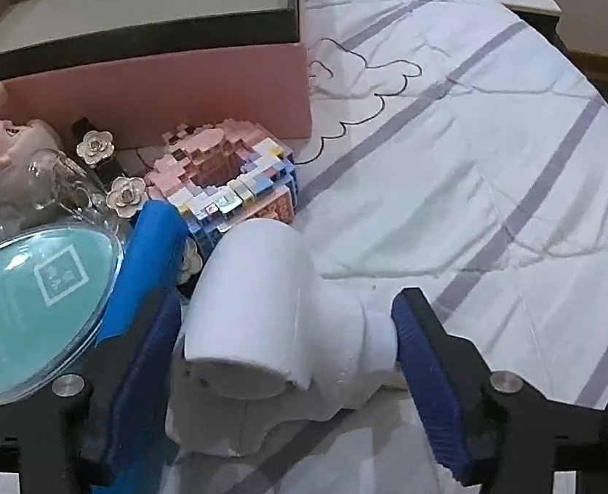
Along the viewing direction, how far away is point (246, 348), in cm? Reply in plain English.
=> From where the picture was taken, point (246, 348) is about 9.0 cm away.
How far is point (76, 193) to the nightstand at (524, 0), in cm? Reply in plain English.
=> distance from point (76, 193) to the nightstand at (524, 0) is roughly 110.4 cm
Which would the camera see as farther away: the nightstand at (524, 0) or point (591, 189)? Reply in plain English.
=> Checking the nightstand at (524, 0) against point (591, 189), the farther from the camera turns out to be the nightstand at (524, 0).
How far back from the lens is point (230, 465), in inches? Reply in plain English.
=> From the lens, point (230, 465) is about 4.5 in away.
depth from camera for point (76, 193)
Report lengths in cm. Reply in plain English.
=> The z-distance from the camera to point (76, 193) is 14.3 cm.
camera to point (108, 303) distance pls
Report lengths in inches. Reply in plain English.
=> Point (108, 303) appears at a camera distance of 4.5 in.
